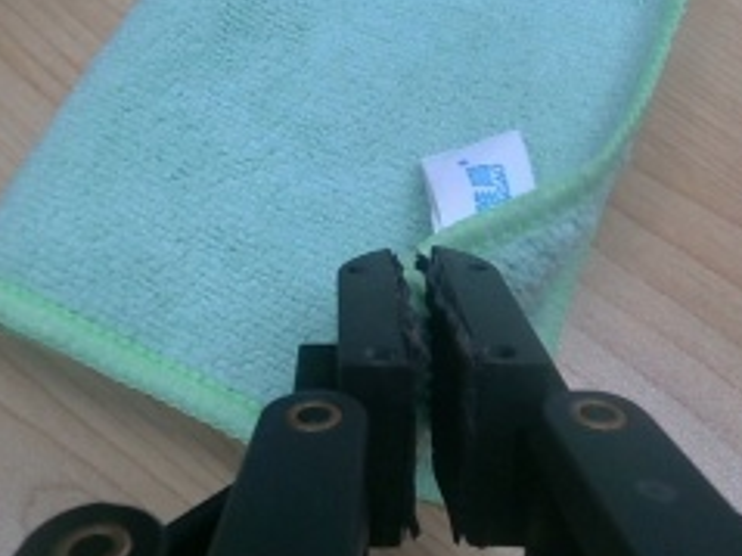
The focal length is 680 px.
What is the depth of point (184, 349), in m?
0.119
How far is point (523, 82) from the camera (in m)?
0.149
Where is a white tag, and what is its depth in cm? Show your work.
Pixel: (479, 175)
Endpoints: (430, 195), (530, 163)
Span in the image = sqrt((530 - 430)**2 + (195 - 163)**2) = 105 px
True span ~ 2.1 cm
Distance from the camera = focal length * true span / span in the image = 680 * 2.1 / 105 = 13.6 cm
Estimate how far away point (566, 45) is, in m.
0.155
